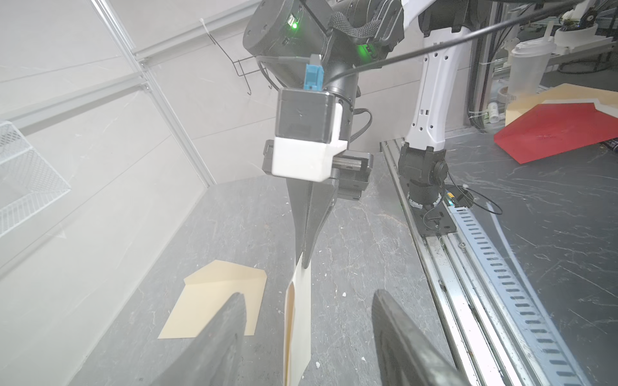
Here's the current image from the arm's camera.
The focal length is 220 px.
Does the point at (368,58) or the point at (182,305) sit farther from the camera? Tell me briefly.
The point at (182,305) is the farther one.
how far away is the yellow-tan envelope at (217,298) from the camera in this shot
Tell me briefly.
It's roughly 48.1cm from the lens.
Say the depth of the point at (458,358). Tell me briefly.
Its depth is about 30.0cm.
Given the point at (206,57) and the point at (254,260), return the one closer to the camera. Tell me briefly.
That would be the point at (254,260).
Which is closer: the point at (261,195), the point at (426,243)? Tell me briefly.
Looks like the point at (426,243).
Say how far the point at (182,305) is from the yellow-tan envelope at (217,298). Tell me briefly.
Roughly 9.0cm.
